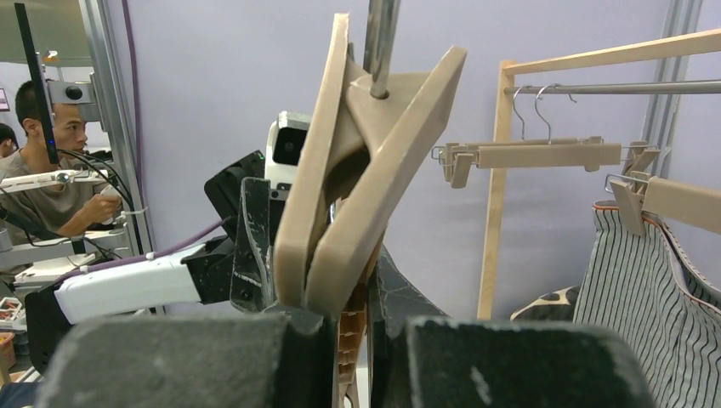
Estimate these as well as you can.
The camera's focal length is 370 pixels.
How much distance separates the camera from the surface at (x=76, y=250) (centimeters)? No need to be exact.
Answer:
69 centimeters.
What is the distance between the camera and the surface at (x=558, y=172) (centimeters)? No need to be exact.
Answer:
75 centimeters.
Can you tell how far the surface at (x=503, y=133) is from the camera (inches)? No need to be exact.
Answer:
25 inches.
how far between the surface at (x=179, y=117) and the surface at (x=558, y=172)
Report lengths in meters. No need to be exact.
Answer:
0.75 meters.
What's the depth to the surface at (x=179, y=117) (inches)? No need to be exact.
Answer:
27 inches.
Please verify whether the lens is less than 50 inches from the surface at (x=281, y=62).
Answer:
Yes.
